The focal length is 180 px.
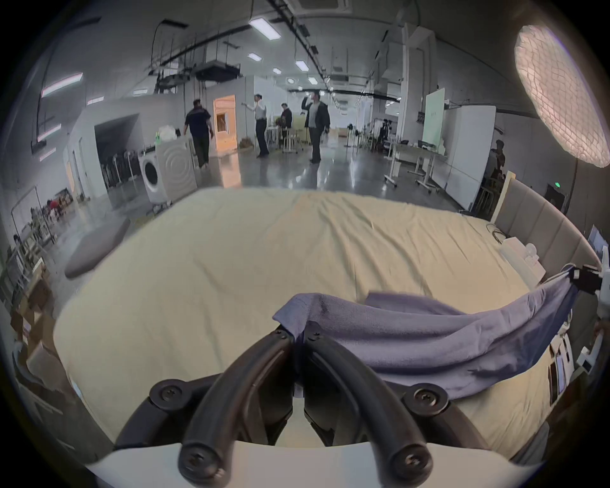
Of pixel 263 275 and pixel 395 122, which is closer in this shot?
pixel 263 275

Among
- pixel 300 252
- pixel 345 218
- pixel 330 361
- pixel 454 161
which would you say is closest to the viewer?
pixel 330 361

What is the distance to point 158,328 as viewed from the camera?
0.270m

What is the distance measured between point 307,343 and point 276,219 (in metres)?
0.591

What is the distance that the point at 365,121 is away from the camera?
17.590 ft

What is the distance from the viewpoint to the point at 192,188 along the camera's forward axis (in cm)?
218.5

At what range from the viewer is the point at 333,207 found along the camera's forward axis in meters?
0.738

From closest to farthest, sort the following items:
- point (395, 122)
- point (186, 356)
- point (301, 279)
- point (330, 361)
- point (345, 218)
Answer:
point (330, 361), point (186, 356), point (301, 279), point (345, 218), point (395, 122)

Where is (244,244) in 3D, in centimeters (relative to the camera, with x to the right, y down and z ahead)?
(-17.9, 0.0, 51.5)

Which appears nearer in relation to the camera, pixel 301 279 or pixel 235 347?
pixel 235 347

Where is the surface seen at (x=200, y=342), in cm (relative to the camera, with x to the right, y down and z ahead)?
(-19.6, 18.2, 26.8)

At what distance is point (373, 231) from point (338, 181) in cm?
241.7

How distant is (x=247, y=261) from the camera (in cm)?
45.5

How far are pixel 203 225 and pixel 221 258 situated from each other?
0.794 feet

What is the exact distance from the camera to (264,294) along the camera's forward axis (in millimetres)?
374

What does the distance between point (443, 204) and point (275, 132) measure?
5.377m

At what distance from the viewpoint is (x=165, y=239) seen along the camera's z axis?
1.742ft

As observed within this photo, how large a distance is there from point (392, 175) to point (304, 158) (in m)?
2.241

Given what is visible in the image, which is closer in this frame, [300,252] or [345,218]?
[300,252]

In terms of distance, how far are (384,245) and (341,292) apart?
250 mm

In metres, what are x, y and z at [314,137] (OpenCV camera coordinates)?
(0.206, -2.398, 3.588)

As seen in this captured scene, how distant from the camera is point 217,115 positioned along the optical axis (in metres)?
5.381

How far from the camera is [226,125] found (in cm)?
562.6
